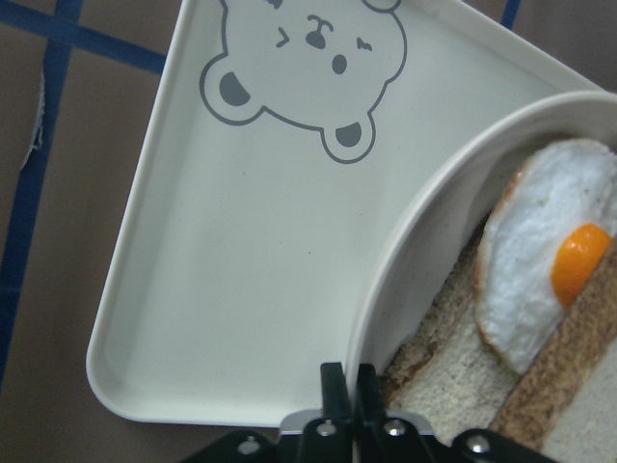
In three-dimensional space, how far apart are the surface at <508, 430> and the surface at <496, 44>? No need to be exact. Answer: 24 cm
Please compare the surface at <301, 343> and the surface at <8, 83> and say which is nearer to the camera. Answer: the surface at <8, 83>
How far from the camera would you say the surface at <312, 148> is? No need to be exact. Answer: 25 cm
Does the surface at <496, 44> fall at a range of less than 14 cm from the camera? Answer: no
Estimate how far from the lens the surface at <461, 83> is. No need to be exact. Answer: 29 cm
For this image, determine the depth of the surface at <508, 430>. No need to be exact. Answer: 16 cm
